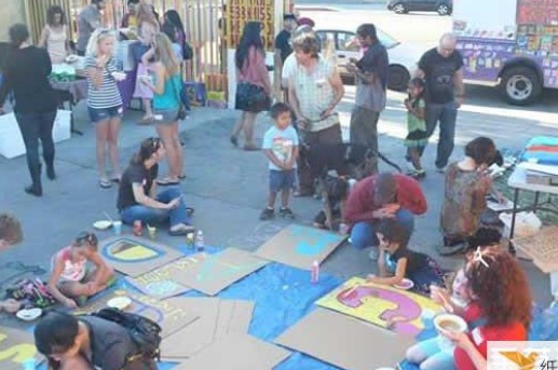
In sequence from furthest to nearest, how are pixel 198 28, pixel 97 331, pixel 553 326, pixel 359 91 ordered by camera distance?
pixel 198 28
pixel 359 91
pixel 553 326
pixel 97 331

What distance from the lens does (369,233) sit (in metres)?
4.83

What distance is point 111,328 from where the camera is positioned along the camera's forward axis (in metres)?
2.89

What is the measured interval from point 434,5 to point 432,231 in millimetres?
21625

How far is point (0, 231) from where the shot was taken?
3.95 m

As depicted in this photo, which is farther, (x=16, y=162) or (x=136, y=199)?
(x=16, y=162)

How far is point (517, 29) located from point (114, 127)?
6661 mm

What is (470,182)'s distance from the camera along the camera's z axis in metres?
4.70

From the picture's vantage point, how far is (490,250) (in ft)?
9.45

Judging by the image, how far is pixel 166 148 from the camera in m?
6.34

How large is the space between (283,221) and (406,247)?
1393 mm

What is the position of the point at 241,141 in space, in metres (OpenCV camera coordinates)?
(-0.47, -0.53, 8.07)

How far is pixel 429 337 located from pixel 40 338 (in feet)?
7.54

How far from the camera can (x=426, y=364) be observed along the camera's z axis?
11.1 feet

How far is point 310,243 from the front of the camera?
5.25m

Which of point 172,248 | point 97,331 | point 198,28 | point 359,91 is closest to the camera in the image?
point 97,331

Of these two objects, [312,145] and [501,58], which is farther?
[501,58]

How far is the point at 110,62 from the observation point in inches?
242

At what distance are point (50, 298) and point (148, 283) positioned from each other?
0.67 meters

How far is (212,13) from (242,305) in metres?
6.24

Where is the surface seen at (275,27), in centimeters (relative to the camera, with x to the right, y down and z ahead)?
(-4, -218, 906)

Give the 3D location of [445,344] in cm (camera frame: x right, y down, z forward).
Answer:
(90, 86, 351)

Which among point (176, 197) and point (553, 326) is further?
point (176, 197)
